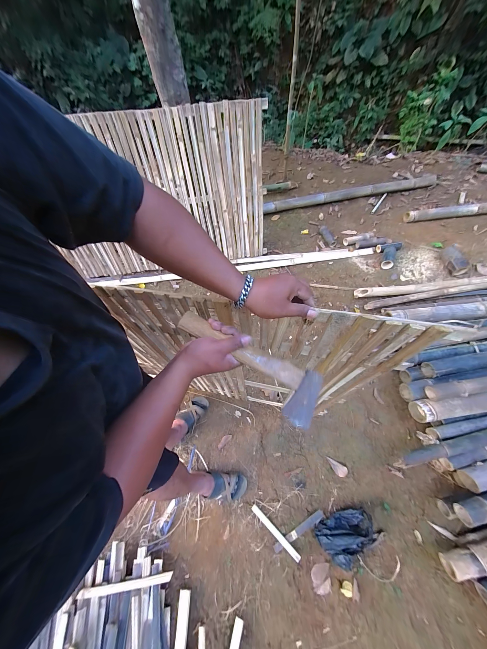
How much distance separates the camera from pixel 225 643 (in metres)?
0.743

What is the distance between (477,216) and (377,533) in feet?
8.404

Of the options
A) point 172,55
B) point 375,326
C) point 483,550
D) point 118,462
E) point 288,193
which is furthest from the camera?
point 288,193

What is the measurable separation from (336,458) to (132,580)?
0.950 m

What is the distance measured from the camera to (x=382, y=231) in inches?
74.42

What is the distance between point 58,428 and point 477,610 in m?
1.545

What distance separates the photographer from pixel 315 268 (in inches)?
66.34

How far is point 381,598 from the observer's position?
0.810m

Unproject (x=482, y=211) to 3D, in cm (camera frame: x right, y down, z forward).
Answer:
(209.4, -99.0, 183.3)

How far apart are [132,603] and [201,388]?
79.6 cm

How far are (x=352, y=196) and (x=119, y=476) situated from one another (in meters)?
2.683

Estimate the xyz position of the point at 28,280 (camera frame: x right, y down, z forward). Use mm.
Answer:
(-171, -35, 166)

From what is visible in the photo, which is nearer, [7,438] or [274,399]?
[7,438]

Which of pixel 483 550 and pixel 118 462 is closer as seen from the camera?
pixel 118 462

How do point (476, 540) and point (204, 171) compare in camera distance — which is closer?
point (476, 540)

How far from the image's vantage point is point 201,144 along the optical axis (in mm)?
1208

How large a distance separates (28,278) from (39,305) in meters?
0.023

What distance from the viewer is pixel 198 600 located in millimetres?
790

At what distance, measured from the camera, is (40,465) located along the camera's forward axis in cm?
15.5

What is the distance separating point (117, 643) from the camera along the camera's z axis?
0.718 meters

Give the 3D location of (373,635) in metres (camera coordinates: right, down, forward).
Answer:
(0.473, 1.129, 0.757)

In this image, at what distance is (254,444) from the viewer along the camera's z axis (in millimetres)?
1047

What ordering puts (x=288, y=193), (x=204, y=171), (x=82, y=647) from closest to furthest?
1. (x=82, y=647)
2. (x=204, y=171)
3. (x=288, y=193)
